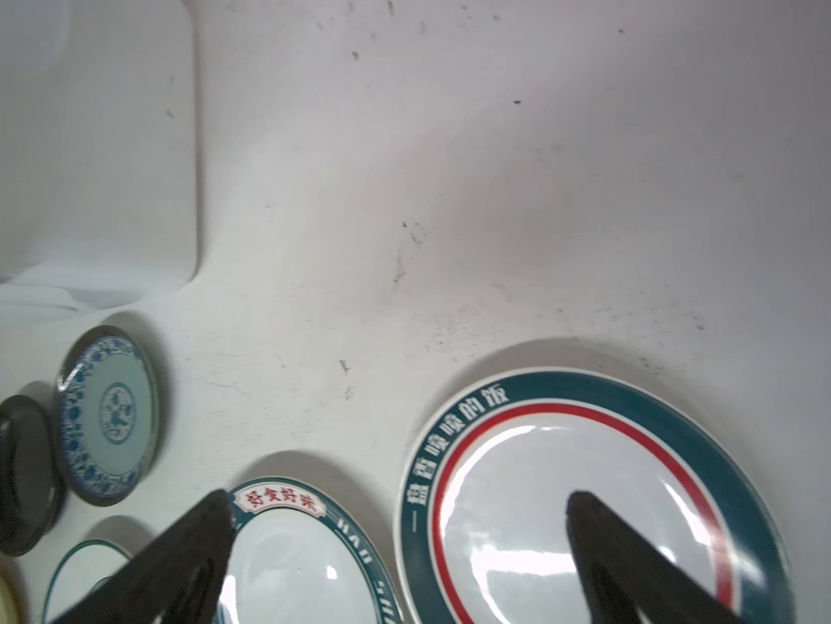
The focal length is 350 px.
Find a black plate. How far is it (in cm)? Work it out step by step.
Location: (21, 484)
Edges: (0, 404), (33, 545)
Size in the image = √((33 − 0)² + (545 − 404)²) = 145 px
Actual size ≈ 14.7 cm
Depth = focal length × actual size ÷ size in the image = 350 × 14.7 ÷ 145 = 35.5 cm
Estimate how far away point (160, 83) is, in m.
0.282
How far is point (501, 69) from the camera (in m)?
0.228
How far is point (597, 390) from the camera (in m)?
0.186
